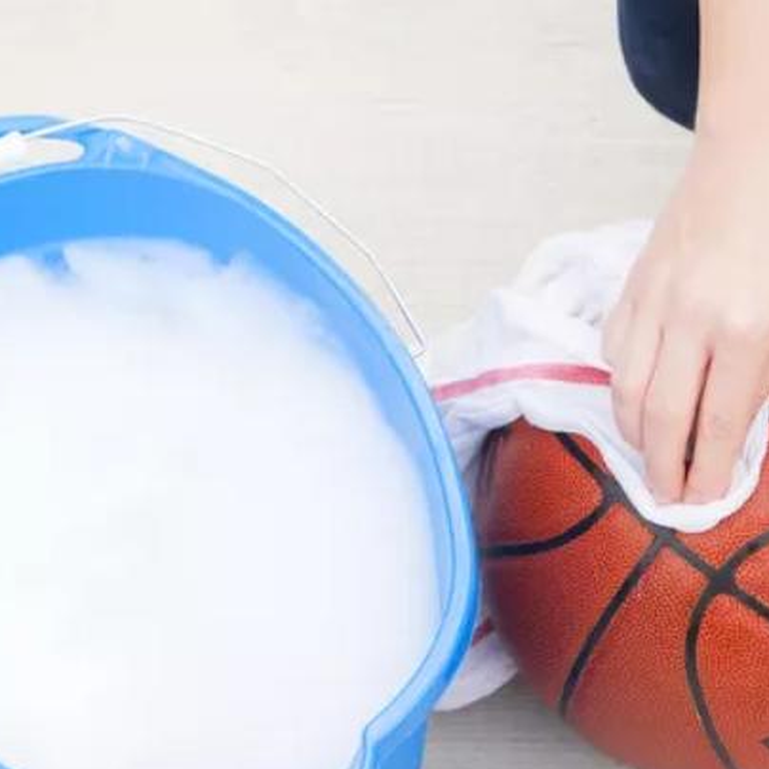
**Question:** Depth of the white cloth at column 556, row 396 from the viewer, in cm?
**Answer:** Roughly 111.9 centimeters from the viewpoint.

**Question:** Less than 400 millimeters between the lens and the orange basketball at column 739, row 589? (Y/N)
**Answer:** N.

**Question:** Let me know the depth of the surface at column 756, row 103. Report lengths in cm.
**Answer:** It's about 101.7 centimeters away.

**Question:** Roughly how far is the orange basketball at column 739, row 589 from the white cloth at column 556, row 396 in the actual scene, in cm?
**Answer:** About 12.0 centimeters, straight-line.

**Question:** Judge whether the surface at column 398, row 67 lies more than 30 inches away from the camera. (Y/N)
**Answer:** Y.

